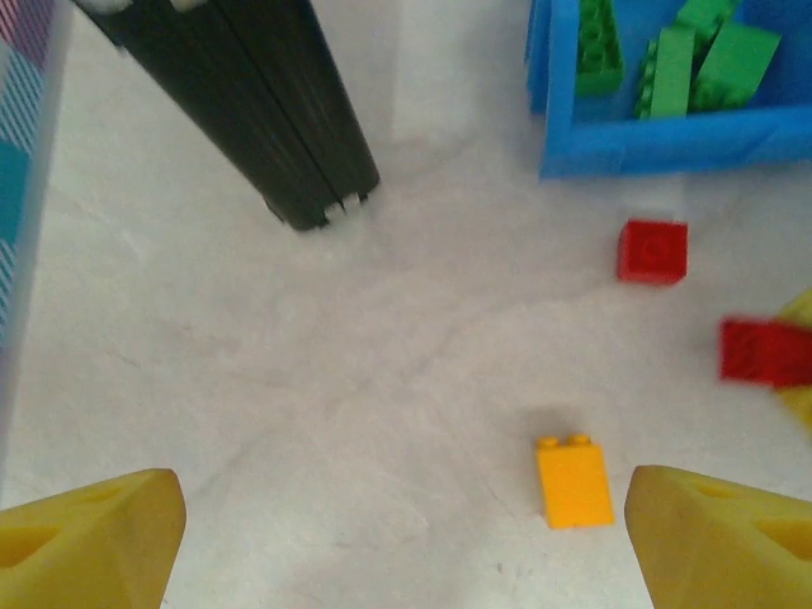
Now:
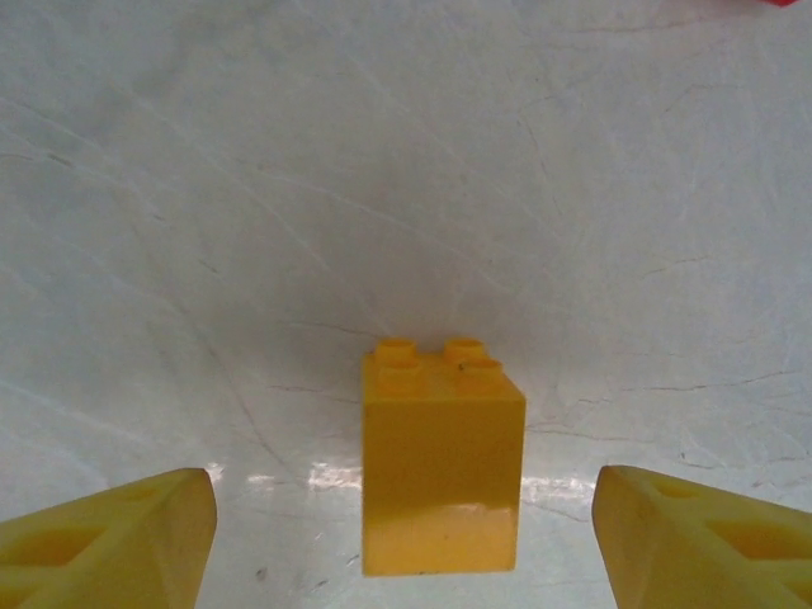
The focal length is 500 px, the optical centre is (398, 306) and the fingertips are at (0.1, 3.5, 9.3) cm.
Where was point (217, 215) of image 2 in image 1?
[465, 396]
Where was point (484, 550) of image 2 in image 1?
[598, 511]
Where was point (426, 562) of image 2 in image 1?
[575, 519]
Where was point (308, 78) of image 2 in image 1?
[493, 340]
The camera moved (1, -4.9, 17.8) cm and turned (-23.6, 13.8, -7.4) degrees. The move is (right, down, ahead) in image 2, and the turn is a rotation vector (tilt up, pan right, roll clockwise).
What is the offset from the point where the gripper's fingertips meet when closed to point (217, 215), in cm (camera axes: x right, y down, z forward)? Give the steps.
In image 1: (465, 396)
Lens distortion: small
With the camera's turn undone = (465, 396) rotated by (23.6, -13.8, 7.4) degrees = (344, 187)
Disparity in x = 344 - 217 = 127 px
Pixels from centre = 344 - 398 = -54 px
Depth = (focal length * move right - pixels from centre * move ahead) / disparity = (500 * 1 - (-54) * 17.8) / 127 = (500 - (-961.2)) / 127 = 1461.2 / 127 = 11.5 cm
Right of the camera = (x - centre x) * depth / focal length = (217 - 398) * 11.5 / 500 = -4.2 cm
Down from the camera = (y - centre y) * depth / focal length = (215 - 306) * 11.5 / 500 = -2.1 cm
Offset = (right, down, depth) - fingertips = (-4.2, -2.1, 11.5) - (0.1, 3.5, 9.3) = (-4.3, -5.6, 2.2) cm
Between the fingers? no
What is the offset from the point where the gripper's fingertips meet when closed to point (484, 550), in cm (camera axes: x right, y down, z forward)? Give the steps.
In image 1: (598, 511)
Lens distortion: small
With the camera's turn undone = (598, 511) rotated by (23.6, -13.8, 7.4) degrees = (446, 303)
Disparity in y = 303 - 550 = -247 px
Pixels from centre = 303 - 306 = -3 px
Depth = (focal length * move down - pixels from centre * move ahead) / disparity = (500 * (-4.9) - (-3) * 17.8) / (-247) = (-2450 - (-53.4)) / (-247) = -2396.6 / (-247) = 9.7 cm
Right of the camera = (x - centre x) * depth / focal length = (484 - 398) * 9.7 / 500 = 1.7 cm
Down from the camera = (y - centre y) * depth / focal length = (550 - 306) * 9.7 / 500 = 4.7 cm
Offset = (right, down, depth) - fingertips = (1.7, 4.7, 9.7) - (0.1, 3.5, 9.3) = (1.6, 1.2, 0.4) cm
Between the fingers? maybe
